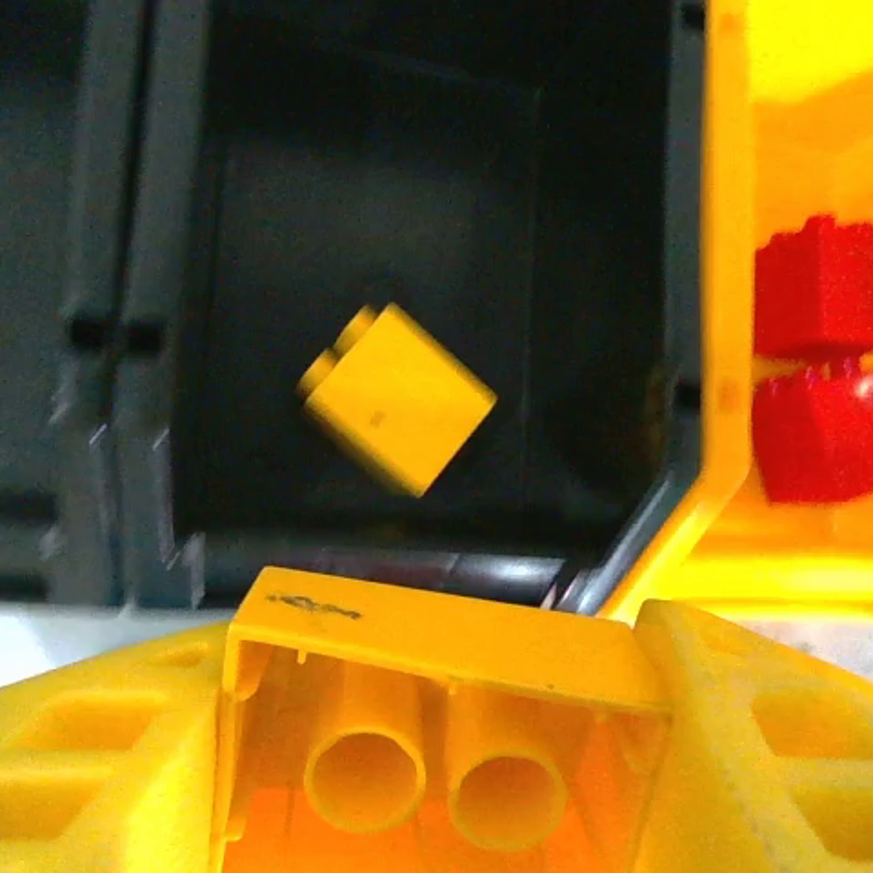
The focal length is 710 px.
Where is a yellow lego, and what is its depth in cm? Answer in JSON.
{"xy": [391, 395], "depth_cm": 18.5}
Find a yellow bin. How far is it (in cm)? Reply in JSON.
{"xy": [857, 110], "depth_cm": 23.9}
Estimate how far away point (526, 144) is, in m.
0.235
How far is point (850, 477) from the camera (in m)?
0.221
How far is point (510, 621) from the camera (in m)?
0.082
